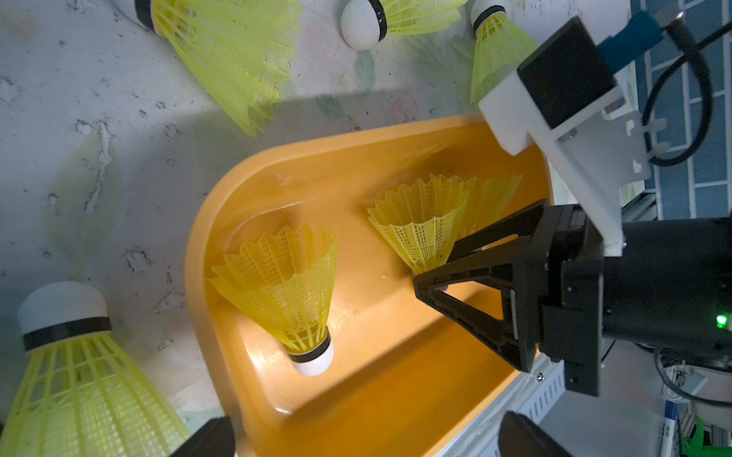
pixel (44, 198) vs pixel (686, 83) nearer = pixel (44, 198)
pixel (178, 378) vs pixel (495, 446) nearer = pixel (178, 378)
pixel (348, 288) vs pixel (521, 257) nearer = pixel (521, 257)
